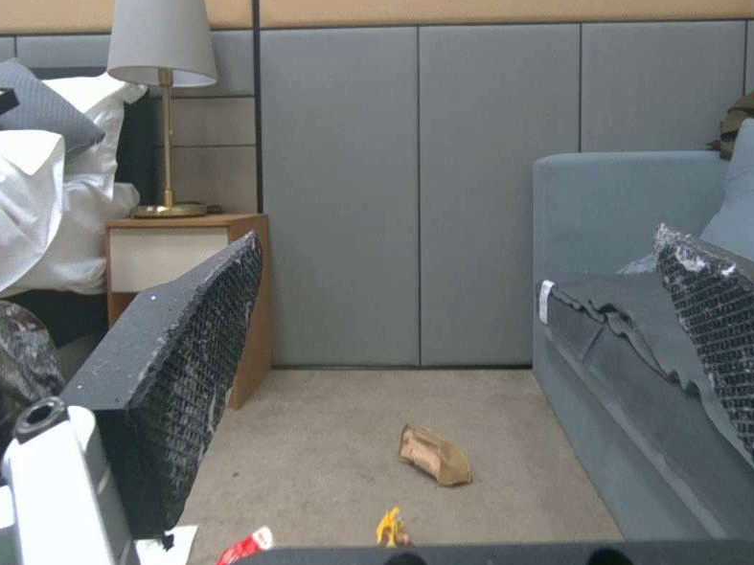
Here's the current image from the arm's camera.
In this picture, how far from the camera is the brown paper bag?
(A) 55 cm (B) 31 cm (C) 96 cm
(C)

how long is the brown paper bag actually, not in the image
(A) 9 cm (B) 17 cm
(B)

